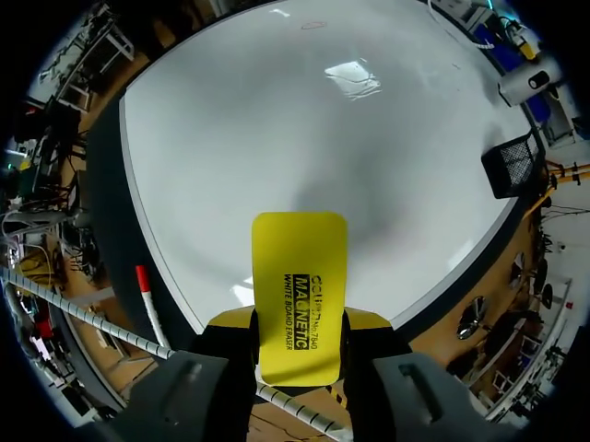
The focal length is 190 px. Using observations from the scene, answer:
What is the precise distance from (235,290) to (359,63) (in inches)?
12.84

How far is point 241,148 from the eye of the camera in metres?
0.190

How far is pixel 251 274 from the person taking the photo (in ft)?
0.626

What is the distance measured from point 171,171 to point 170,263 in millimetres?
112

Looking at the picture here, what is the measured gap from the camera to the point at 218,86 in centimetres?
19.1

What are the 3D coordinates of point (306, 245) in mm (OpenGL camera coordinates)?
(3, -9, -89)

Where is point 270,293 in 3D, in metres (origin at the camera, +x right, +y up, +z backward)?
(-0.014, -0.032, -0.087)

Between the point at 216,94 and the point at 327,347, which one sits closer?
the point at 327,347

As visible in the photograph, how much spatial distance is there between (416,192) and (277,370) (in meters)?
0.208

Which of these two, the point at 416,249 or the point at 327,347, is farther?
the point at 416,249

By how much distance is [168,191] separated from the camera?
0.633 feet

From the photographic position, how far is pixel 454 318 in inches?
7.69

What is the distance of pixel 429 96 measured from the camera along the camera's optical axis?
0.597ft

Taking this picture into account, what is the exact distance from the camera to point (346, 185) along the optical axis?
0.187m

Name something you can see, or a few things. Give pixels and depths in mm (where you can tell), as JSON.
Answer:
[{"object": "eraser", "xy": [300, 295], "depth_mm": 87}, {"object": "basket", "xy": [512, 160]}, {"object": "board", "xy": [277, 139], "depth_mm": 189}]

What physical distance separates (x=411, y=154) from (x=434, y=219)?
7.9cm

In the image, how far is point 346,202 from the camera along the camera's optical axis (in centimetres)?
18.8
